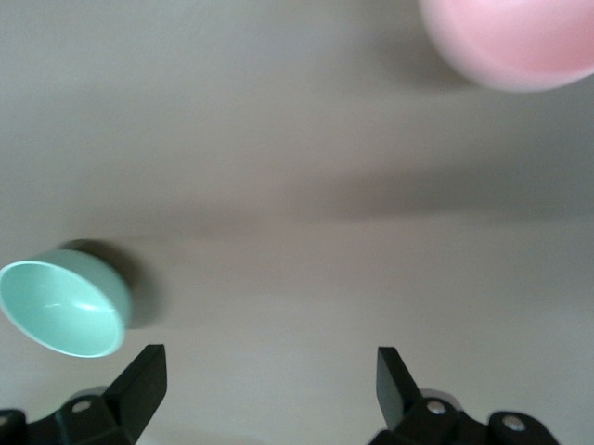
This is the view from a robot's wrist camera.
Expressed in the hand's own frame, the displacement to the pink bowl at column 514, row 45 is 145 mm right, 162 mm up and 74 mm forward.
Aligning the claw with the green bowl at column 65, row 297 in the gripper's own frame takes 254 mm left and 52 mm down.
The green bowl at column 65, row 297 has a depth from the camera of 406 mm.
